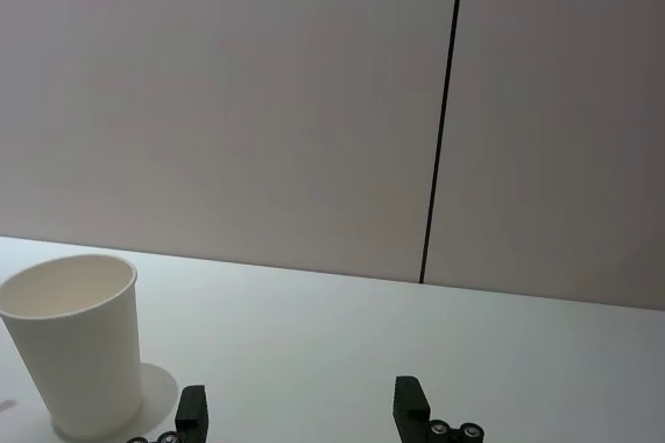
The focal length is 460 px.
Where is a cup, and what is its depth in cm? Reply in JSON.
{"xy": [72, 343], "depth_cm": 27.6}
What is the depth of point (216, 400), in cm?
36.1
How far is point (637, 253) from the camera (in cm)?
43.8
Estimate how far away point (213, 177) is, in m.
0.521
